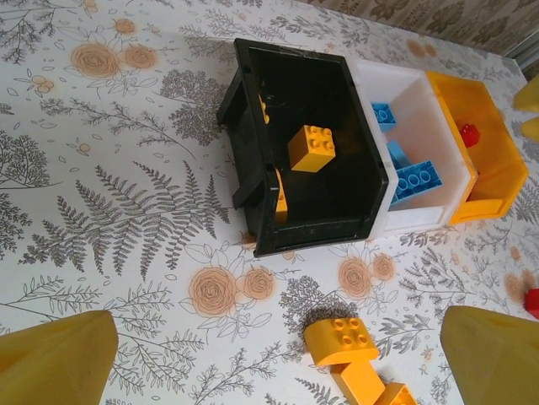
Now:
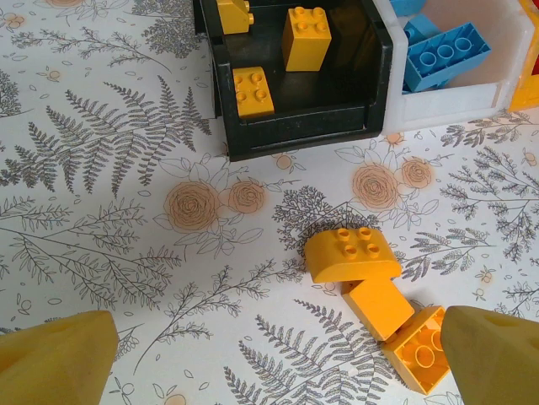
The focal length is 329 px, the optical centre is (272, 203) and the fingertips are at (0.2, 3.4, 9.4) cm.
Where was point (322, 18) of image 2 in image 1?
[330, 139]
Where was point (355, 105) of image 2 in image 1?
[354, 219]
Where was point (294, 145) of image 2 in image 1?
[305, 246]
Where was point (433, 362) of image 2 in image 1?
out of view
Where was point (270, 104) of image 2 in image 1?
[285, 205]
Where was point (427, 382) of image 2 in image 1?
out of view
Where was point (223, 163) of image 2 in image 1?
[239, 251]
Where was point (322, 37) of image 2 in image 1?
[329, 154]
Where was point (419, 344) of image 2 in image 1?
out of view
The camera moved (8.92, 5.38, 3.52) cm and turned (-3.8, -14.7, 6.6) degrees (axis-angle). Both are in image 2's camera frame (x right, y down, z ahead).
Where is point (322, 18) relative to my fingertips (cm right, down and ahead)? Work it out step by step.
Same point in image 1: (330, 139)
Lens distortion: small
With the camera's turn undone = (330, 139) rotated by (3.8, 14.7, -6.6) degrees = (415, 98)
Shift in x = 415 - 322 = 93 px
Pixels from centre = 415 - 272 = 143 px
Depth = (focal length · move right - pixels from centre · move ahead) / shift = (329 · 8.92 - 143 · 3.52) / 93 = (2934.68 - 503.36) / 93 = 2431.32 / 93 = 26.1 cm
Right of the camera = (x - centre x) · depth / focal length = (322 - 272) · 26.1 / 329 = 4.0 cm
Down from the camera = (y - centre y) · depth / focal length = (18 - 203) · 26.1 / 329 = -14.7 cm
From the fingertips = (right, down, depth) - fingertips = (4.0, -14.7, 26.1) - (0.2, 3.4, 9.4) = (3.8, -18.1, 16.7) cm
Between the fingers? no
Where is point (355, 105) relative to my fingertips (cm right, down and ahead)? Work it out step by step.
Same point in image 1: (354, 219)
Lens distortion: small
With the camera's turn undone = (354, 219) rotated by (3.8, 14.7, -6.6) degrees = (452, 182)
Shift in x = 452 - 355 = 97 px
Pixels from centre = 452 - 272 = 180 px
Depth = (focal length · move right - pixels from centre · move ahead) / shift = (329 · 8.92 - 180 · 3.52) / 97 = (2934.68 - 633.6) / 97 = 2301.08 / 97 = 23.7 cm
Right of the camera = (x - centre x) · depth / focal length = (355 - 272) · 23.7 / 329 = 6.0 cm
Down from the camera = (y - centre y) · depth / focal length = (105 - 203) · 23.7 / 329 = -7.1 cm
From the fingertips = (right, down, depth) - fingertips = (6.0, -7.1, 23.7) - (0.2, 3.4, 9.4) = (5.8, -10.5, 14.3) cm
Between the fingers? no
